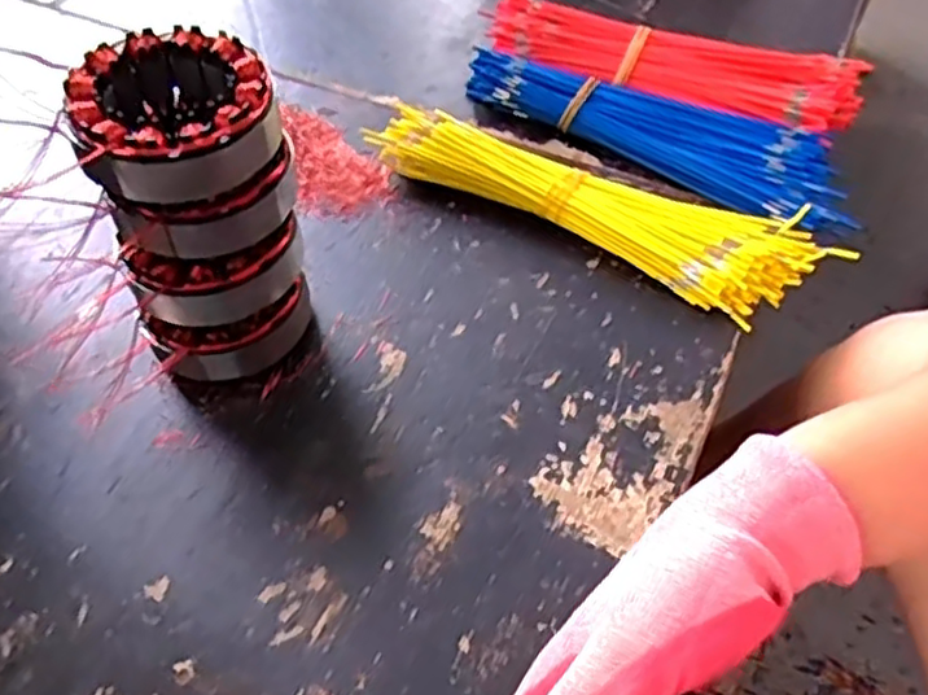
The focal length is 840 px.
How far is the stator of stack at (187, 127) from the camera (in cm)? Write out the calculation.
Edges: (65, 115), (279, 115)
Physical size ≈ 9.4 cm
Size in pixels = 279 − 65 = 214 px
Distance from the camera = focal length × physical size / size in pixels = 840 × 9.4 / 214 = 36.9 cm
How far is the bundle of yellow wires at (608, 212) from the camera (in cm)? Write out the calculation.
Edges: (362, 133), (858, 260)
Physical size ≈ 31.1 cm
Size in pixels = √((858 − 362)² + (260 − 133)²) = 512 px
Distance from the camera = focal length × physical size / size in pixels = 840 × 31.1 / 512 = 51.0 cm
